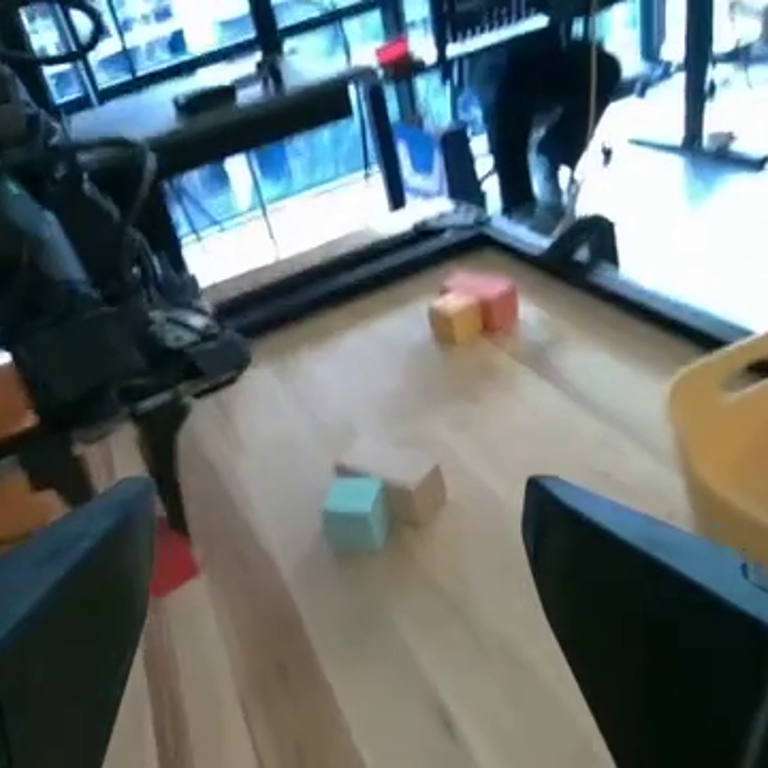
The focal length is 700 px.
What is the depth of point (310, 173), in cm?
346.7
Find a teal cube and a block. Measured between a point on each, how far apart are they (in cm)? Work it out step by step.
Teal cube: at (357, 508), depth ~ 38.6 cm
Block: at (408, 472), depth ~ 40.0 cm
Gap in the image plane ~ 3.6 cm
Depth gap = 40.0 - 38.6 = 1.4 cm
Total distance = sqrt(gap in the image plane**2 + depth gap**2) = sqrt(3.6**2 + 1.4**2) = 3.9 cm
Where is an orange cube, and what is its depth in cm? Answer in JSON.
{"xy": [485, 286], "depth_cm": 56.4}
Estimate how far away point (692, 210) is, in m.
2.52
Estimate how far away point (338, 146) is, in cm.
343.5
